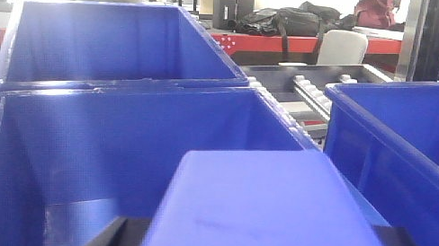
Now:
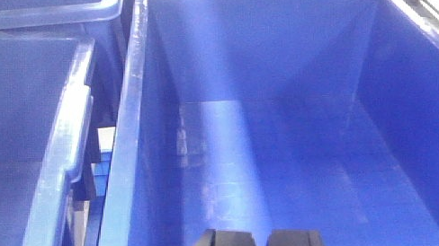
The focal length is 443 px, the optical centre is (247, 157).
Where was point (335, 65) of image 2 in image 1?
hidden
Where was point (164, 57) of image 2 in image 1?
[25, 158]
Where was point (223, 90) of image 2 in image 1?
[96, 188]
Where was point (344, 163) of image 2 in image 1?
out of view
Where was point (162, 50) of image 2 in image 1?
[23, 151]
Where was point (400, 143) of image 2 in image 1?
hidden
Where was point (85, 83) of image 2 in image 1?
out of view
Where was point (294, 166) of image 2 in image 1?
out of view
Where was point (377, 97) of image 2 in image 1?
hidden
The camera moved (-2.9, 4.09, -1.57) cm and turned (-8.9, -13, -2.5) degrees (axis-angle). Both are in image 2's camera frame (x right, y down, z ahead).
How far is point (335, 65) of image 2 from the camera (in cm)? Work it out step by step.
In image 1: hidden, so can't triangulate
Estimated depth ≈ 68.6 cm
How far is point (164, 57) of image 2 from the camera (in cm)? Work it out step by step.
In image 1: (25, 158)
Lens distortion: small
Without the rotation = (25, 158) rotated by (8.9, 13, 2.5) degrees = (139, 84)
Shift in y = 84 − 57 = 27 px
Pixels from centre = 84 − 157 = -73 px
Depth = (focal length × move down − pixels from centre × move ahead) ÷ shift = (443 × 4.09 − (-73) × (-1.57)) ÷ 27 = (1811.87 − 114.61) ÷ 27 = 1697.26 ÷ 27 = 62.9 cm
